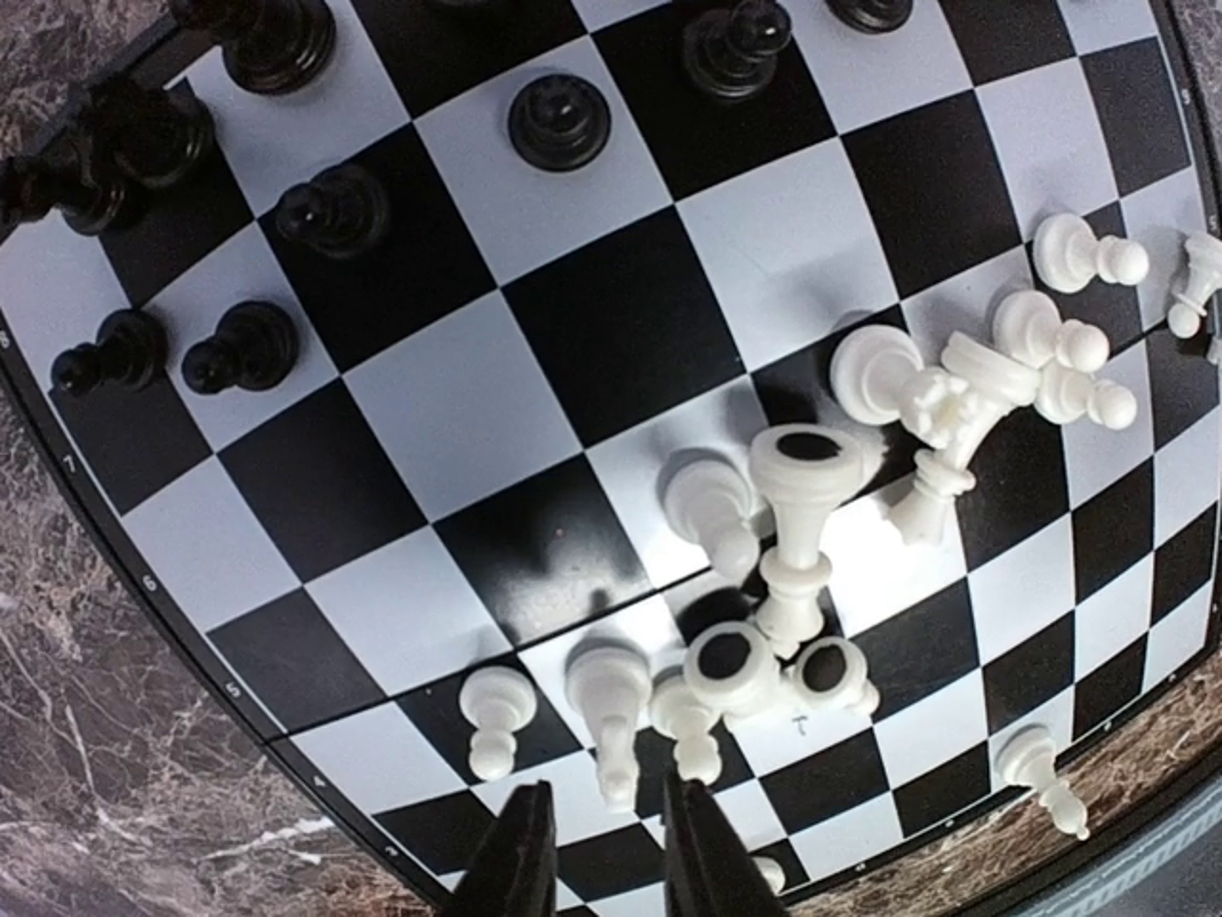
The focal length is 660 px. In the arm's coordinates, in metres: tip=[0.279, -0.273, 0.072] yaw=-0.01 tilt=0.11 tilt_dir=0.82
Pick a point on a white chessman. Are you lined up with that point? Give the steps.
White chessman: pixel (808, 469)
Spot straight below the gripper: (596, 691)
Gap right in the picture: about 0.034 m
Gap up in the picture: about 0.047 m
Picture right, in the arm's axes = (cos(yaw), sin(yaw)) = (cos(-0.01), sin(-0.01)) = (1.000, -0.010)
Picture up, in the arm's axes = (-sin(yaw), cos(yaw)) = (0.010, 1.000)
Move = gap right * picture right + gap up * picture up = 0.034 * (1.000, -0.010) + 0.047 * (0.010, 1.000) = (0.034, 0.047) m
New position = tip + move = (0.279, -0.273) + (0.034, 0.047) = (0.313, -0.226) m
Length of the move = sqrt(0.034^2 + 0.047^2) = 0.058 m
Lined up (within 0.02 m)? 0.058 >= 0.02, so no
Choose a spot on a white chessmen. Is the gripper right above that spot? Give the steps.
White chessmen: pixel (1024, 763)
Spot straight below the gripper: (596, 691)
Gap right in the picture: about 0.122 m
Gap up in the picture: about -0.051 m
Picture right, in the arm's axes = (cos(yaw), sin(yaw)) = (cos(-0.01), sin(-0.01)) = (1.000, -0.010)
Picture up, in the arm's axes = (-sin(yaw), cos(yaw)) = (0.010, 1.000)
Move = gap right * picture right + gap up * picture up = 0.122 * (1.000, -0.010) + (-0.051) * (0.010, 1.000) = (0.121, -0.052) m
New position = tip + move = (0.279, -0.273) + (0.121, -0.052) = (0.400, -0.325) m
Length of the move = sqrt(0.121^2 + (-0.052)^2) = 0.132 m
Lined up (within 0.02 m)? 0.132 >= 0.02, so no
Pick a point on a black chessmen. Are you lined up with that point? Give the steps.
Black chessmen: pixel (558, 113)
Spot straight below the gripper: (596, 691)
Gap right in the picture: about -0.003 m
Gap up in the picture: about 0.098 m
Picture right, in the arm's axes = (cos(yaw), sin(yaw)) = (cos(-0.01), sin(-0.01)) = (1.000, -0.010)
Picture up, in the arm's axes = (-sin(yaw), cos(yaw)) = (0.010, 1.000)
Move = gap right * picture right + gap up * picture up = -0.003 * (1.000, -0.010) + 0.098 * (0.010, 1.000) = (-0.002, 0.098) m
New position = tip + move = (0.279, -0.273) + (-0.002, 0.098) = (0.277, -0.175) m
Length of the move = sqrt((-0.002)^2 + 0.098^2) = 0.098 m
Lined up (within 0.02 m)? 0.098 >= 0.02, so no
